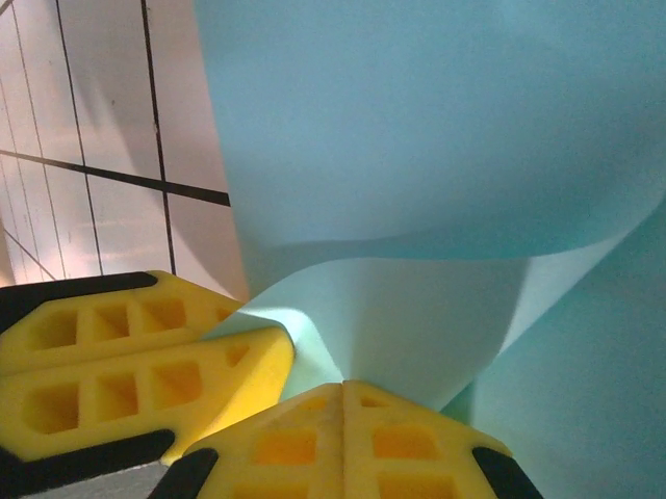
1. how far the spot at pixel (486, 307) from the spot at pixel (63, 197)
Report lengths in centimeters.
Approximately 28.3 cm.
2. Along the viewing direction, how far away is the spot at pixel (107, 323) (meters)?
It's 0.104 m away.
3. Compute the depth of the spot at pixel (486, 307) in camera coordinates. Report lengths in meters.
That's 0.070 m.
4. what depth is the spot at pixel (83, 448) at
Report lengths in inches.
About 3.0 in from the camera.
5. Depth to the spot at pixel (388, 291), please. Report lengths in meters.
Roughly 0.085 m.
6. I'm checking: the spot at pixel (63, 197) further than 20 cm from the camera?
Yes.
